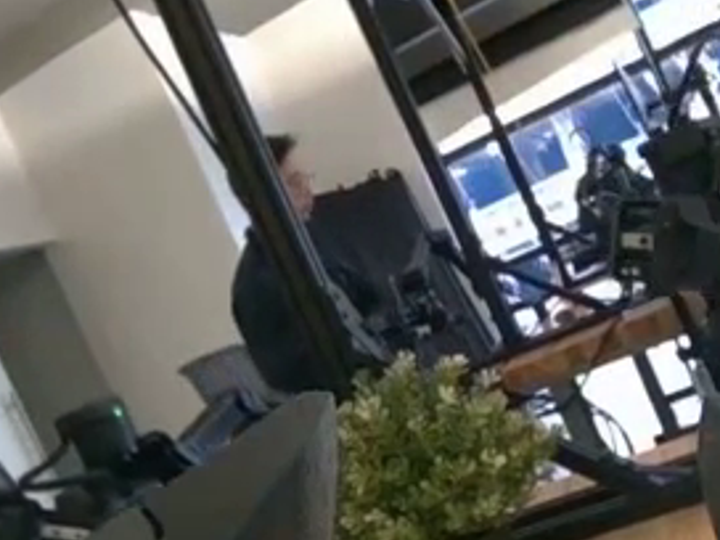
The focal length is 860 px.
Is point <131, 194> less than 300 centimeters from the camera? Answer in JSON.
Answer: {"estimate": false}
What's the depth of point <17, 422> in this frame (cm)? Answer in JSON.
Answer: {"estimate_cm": 390.1}
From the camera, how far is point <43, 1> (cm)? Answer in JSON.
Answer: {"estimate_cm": 411.6}
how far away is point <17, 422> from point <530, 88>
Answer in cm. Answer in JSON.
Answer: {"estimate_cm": 286.5}
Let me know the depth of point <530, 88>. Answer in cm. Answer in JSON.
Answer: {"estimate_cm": 434.4}
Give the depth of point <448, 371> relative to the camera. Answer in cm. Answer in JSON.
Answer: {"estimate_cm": 67.6}
